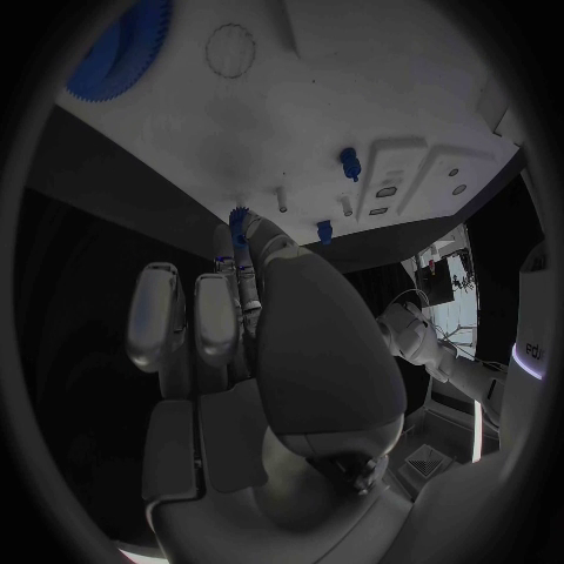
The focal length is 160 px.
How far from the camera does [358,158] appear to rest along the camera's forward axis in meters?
0.106

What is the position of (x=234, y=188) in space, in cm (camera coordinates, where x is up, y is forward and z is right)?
(6.6, 12.8, -3.8)

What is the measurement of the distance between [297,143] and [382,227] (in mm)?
220

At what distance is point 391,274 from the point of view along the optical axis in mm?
1117

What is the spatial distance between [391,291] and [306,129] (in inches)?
54.76

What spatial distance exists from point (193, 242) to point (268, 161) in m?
0.156

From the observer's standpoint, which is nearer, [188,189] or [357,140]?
[357,140]

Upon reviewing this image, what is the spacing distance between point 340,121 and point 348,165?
0.094 feet

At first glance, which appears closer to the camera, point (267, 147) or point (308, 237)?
point (267, 147)

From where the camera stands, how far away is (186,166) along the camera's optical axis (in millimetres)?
94

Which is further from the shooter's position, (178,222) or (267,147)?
(178,222)

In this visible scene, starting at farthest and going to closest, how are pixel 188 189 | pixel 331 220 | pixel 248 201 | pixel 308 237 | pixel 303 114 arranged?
1. pixel 308 237
2. pixel 331 220
3. pixel 248 201
4. pixel 188 189
5. pixel 303 114

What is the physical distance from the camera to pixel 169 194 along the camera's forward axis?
0.116 metres

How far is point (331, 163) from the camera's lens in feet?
0.374

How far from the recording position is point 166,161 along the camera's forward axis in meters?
0.084

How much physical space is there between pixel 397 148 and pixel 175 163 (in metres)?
0.169

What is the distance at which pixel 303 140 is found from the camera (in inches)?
3.66

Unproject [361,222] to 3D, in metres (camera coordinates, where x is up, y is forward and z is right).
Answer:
(0.066, 0.196, 0.117)

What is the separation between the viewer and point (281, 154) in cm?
10.3

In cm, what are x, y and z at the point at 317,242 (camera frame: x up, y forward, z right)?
(5.8, 28.3, 7.5)

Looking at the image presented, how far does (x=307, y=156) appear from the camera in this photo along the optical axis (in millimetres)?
106

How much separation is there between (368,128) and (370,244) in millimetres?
280

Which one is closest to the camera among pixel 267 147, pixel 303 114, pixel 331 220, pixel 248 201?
pixel 303 114
